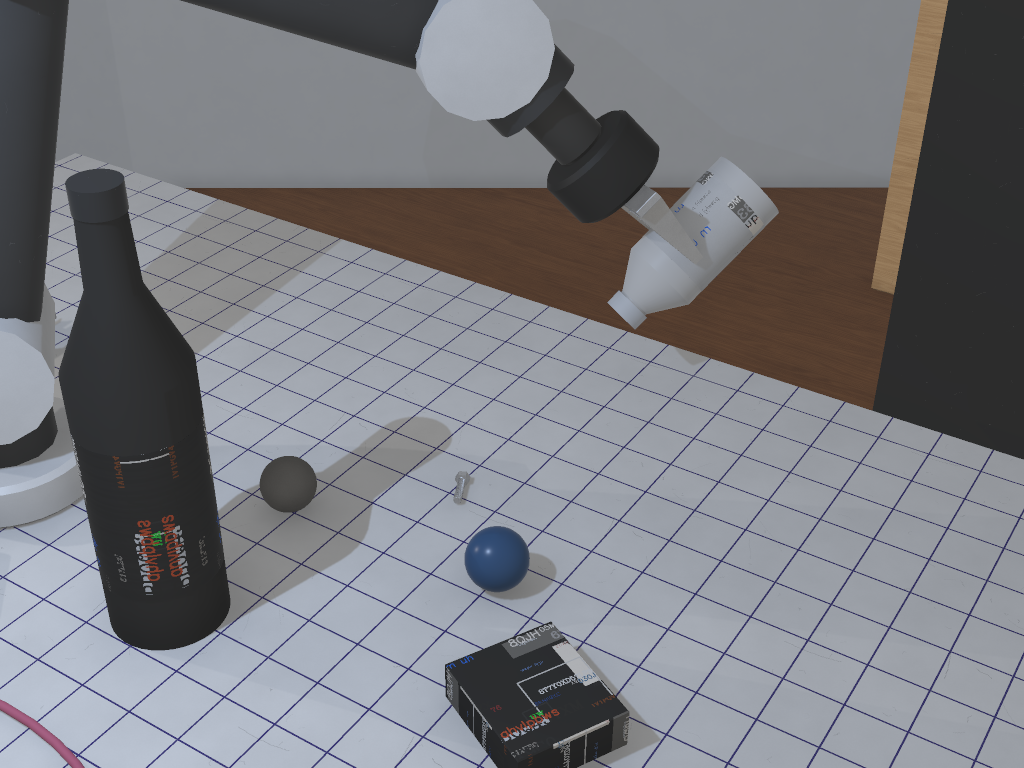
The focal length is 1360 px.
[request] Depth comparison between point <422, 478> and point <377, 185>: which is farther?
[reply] Point <377, 185>
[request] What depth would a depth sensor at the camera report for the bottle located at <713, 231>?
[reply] 39.8 in
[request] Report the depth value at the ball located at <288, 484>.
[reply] 36.9 in
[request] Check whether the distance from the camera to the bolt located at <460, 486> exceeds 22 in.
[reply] Yes
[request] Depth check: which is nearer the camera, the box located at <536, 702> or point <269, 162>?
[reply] The box located at <536, 702>
